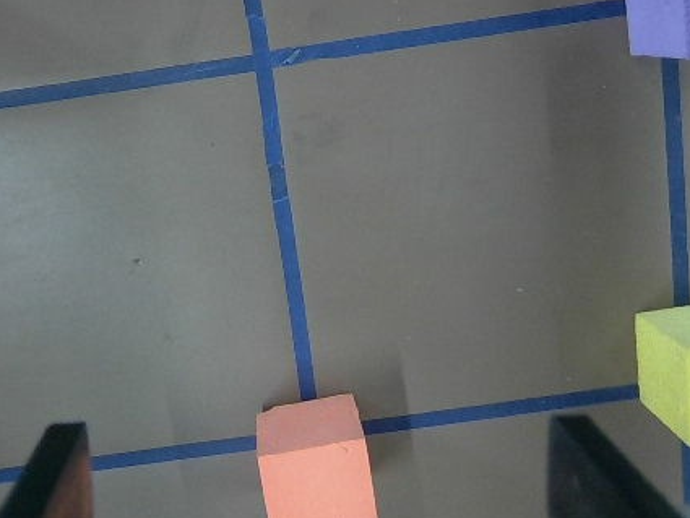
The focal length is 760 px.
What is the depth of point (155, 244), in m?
0.45
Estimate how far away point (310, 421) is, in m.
0.43
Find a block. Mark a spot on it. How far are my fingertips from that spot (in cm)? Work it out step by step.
Where the fingertips would meet: pixel (313, 436), depth ~ 16.0 cm
Block: pixel (314, 463), depth ~ 40.7 cm
Ahead = object depth - fingertip depth = 40.7 - 16.0 = 24.7 cm
Right of the fingertips ~ 1.8 cm
Down from the fingertips ~ 10.4 cm
Straight-line distance = sqrt(ahead**2 + right**2 + down**2) = sqrt(24.7**2 + 1.8**2 + 10.4**2) = 26.9 cm
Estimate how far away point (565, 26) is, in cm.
42.8
